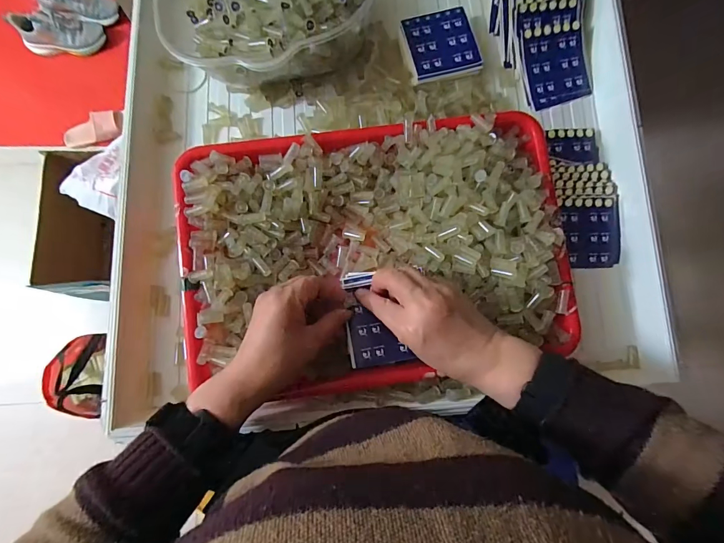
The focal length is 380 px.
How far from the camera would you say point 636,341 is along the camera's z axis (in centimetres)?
43.0

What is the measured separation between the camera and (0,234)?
1419 millimetres

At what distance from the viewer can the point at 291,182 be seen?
1.285ft

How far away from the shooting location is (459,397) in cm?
37.9

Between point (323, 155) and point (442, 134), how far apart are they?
0.125m

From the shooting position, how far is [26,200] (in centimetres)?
147.7

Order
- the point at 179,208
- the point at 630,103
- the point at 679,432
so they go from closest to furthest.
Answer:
the point at 679,432
the point at 179,208
the point at 630,103

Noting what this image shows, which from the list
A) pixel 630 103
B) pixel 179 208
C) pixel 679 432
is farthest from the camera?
pixel 630 103

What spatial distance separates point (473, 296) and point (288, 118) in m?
0.297

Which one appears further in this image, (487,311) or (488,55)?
(488,55)

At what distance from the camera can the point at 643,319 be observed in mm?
421

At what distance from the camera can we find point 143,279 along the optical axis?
0.409 meters

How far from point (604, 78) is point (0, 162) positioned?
1874 millimetres

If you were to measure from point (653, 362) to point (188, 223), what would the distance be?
51.5 cm

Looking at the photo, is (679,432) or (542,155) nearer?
(679,432)

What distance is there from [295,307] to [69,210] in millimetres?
1059

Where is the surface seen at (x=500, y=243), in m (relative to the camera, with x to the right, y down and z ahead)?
(0.138, -0.028, 0.379)

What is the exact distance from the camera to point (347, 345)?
1.272 feet

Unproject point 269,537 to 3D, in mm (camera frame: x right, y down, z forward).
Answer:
(-41, 119, 170)

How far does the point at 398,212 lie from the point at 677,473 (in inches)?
12.04

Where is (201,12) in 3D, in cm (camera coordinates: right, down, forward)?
(-18.9, -30.4, 44.6)

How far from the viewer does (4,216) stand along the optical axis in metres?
1.422

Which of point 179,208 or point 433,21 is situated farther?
point 433,21
